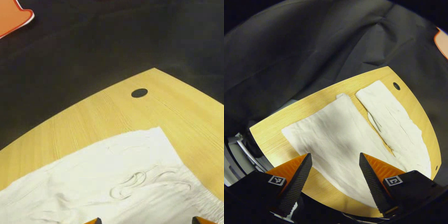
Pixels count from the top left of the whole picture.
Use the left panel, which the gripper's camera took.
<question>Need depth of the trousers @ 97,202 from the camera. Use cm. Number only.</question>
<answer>27.8</answer>
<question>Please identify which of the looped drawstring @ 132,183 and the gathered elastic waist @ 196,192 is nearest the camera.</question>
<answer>gathered elastic waist</answer>
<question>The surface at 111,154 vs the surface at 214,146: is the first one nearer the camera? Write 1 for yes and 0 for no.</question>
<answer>0</answer>
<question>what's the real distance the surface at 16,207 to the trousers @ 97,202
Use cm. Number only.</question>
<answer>24.3</answer>
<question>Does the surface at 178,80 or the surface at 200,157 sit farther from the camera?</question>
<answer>surface at 178,80</answer>
